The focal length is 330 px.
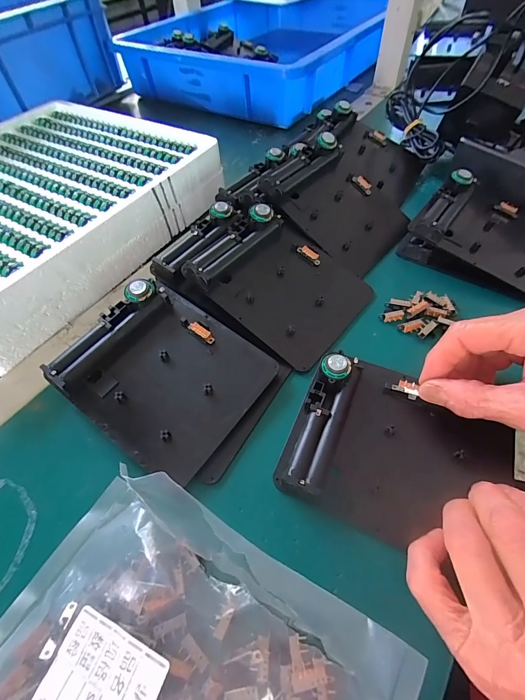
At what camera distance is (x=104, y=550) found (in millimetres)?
173

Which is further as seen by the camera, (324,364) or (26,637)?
(324,364)

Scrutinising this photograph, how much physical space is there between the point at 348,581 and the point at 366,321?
0.183 meters

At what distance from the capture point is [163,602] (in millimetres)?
163

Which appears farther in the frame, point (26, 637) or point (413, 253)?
point (413, 253)

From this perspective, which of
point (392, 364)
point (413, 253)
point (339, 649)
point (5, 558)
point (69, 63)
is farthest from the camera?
point (69, 63)

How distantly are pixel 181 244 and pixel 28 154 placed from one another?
255 mm

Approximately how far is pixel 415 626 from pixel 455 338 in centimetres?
15.0

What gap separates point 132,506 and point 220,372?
0.100m

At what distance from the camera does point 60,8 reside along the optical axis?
0.483m

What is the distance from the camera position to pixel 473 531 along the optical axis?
0.491 feet

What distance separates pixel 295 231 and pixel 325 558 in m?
0.256

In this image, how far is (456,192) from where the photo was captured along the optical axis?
32.3 cm

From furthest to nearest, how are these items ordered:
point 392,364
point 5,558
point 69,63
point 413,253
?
point 69,63 > point 413,253 > point 392,364 > point 5,558

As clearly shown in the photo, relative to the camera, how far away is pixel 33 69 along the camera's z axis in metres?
0.471

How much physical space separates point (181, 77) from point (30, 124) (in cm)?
25.3

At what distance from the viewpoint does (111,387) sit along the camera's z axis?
227mm

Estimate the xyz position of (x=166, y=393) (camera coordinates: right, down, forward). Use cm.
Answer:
(-6.7, 3.1, 23.0)

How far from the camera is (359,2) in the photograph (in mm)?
800

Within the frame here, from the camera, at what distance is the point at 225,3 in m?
0.742

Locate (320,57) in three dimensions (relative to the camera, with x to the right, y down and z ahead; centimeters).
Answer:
(8.3, -42.0, 47.2)

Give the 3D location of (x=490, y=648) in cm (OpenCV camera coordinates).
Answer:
(9.3, 12.2, 13.4)

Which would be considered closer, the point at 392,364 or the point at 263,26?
the point at 392,364
